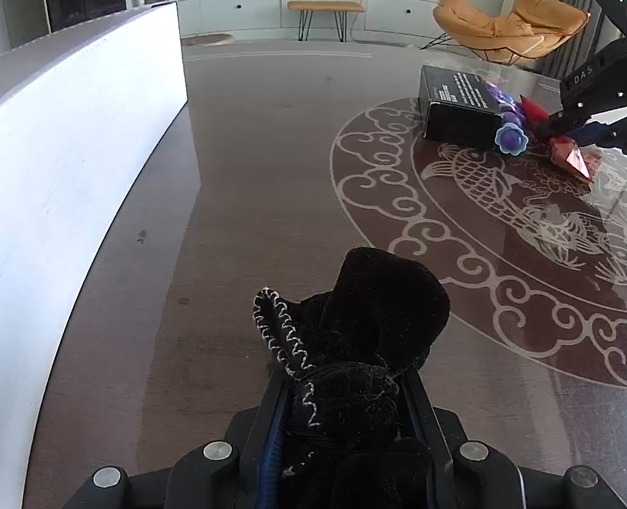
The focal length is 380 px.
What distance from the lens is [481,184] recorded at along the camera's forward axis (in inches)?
9.07

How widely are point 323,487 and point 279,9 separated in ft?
9.57

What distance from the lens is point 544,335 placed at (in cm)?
14.7

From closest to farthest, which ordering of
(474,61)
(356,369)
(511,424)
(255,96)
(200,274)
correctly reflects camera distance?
1. (356,369)
2. (511,424)
3. (200,274)
4. (255,96)
5. (474,61)

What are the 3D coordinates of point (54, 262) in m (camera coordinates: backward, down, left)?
(-0.142, 0.001, 0.117)

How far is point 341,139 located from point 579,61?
102.23 inches

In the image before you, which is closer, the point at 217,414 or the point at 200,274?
the point at 217,414

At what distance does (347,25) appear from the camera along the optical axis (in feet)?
7.80

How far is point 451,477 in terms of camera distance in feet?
0.21

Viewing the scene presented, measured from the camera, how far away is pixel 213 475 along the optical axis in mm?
65

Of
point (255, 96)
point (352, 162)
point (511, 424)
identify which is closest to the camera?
point (511, 424)

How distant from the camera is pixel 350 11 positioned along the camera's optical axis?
2.12 metres

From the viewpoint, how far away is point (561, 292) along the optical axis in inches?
6.53

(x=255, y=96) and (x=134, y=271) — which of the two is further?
(x=255, y=96)

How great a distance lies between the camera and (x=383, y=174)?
0.764 ft

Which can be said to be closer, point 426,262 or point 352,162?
point 426,262

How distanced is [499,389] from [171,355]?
0.13m

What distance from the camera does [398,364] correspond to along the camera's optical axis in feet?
0.34

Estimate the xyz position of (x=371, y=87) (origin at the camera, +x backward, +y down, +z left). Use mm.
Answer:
(-350, -169, -56)

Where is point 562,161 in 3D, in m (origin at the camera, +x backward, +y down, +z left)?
(-0.243, -0.078, -0.192)

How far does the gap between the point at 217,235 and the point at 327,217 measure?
5.9 centimetres

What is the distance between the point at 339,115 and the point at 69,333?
0.25 meters

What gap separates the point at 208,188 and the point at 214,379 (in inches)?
4.95
